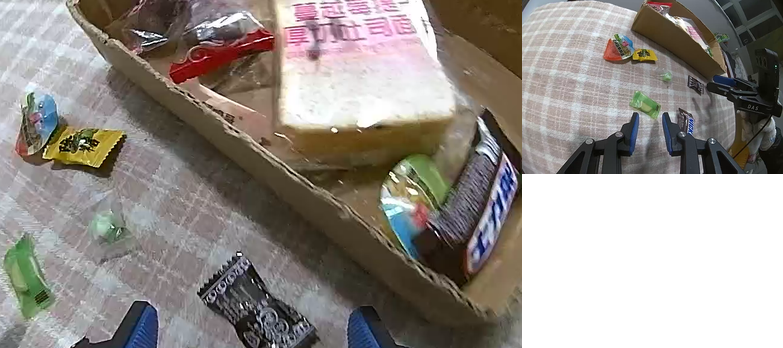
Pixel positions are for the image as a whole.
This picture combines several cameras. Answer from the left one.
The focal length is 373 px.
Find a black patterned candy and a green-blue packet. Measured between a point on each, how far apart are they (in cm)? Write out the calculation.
Black patterned candy: pixel (256, 314), depth: about 15.3 cm
Green-blue packet: pixel (413, 191), depth: about 13.7 cm
Difference in the image plane: about 8.0 cm
Depth difference = 15.3 - 13.7 = 1.6 cm
Distance = sqrt(difference in the image plane^2 + depth difference^2) = sqrt(8.0^2 + 1.6^2) = 8.2 cm
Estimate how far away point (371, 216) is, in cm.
16.2
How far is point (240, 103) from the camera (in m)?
0.192
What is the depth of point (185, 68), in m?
0.177
